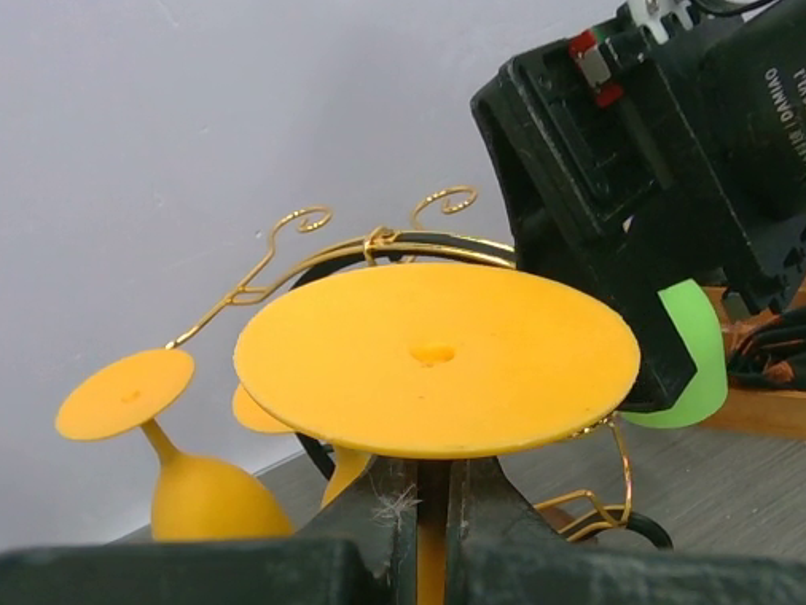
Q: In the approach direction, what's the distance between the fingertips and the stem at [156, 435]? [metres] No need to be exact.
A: 0.11 m
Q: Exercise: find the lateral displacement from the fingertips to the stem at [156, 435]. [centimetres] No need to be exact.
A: 16 cm left
